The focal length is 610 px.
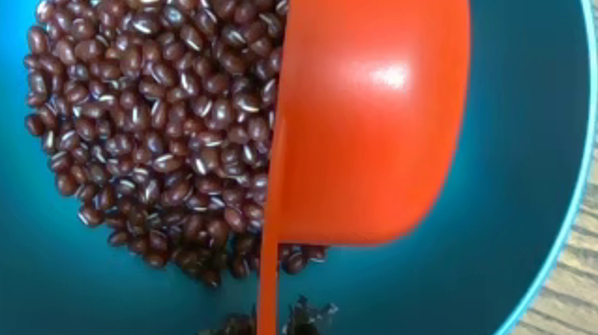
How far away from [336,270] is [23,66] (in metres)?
0.11

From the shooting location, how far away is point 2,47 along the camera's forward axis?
0.561 ft

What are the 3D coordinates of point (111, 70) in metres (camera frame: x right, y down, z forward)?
(-0.054, -0.028, 0.172)

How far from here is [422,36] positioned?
10.1cm

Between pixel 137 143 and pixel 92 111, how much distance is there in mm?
16

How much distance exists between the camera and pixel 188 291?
0.19m

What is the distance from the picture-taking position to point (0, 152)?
0.562 ft

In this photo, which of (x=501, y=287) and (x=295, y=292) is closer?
(x=501, y=287)

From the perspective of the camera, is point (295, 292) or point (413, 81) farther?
point (295, 292)

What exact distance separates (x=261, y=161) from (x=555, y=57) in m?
0.08

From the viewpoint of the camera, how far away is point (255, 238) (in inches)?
7.46

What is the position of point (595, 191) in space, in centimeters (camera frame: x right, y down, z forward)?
(11.6, 0.9, 24.2)

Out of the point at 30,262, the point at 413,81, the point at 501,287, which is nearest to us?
the point at 413,81

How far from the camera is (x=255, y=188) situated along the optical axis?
0.593 feet

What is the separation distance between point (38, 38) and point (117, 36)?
2.4 cm

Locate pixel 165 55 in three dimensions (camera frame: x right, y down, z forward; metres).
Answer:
(-0.038, -0.032, 0.170)

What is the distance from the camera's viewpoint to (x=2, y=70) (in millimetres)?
172

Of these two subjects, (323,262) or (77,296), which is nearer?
(77,296)

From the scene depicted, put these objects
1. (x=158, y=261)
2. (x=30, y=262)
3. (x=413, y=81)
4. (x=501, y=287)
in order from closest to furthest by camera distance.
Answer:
(x=413, y=81) → (x=501, y=287) → (x=30, y=262) → (x=158, y=261)

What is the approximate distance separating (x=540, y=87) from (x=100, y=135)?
0.12m

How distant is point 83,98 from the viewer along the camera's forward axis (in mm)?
177

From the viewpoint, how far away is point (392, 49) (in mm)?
99

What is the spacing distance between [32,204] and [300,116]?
0.11 m
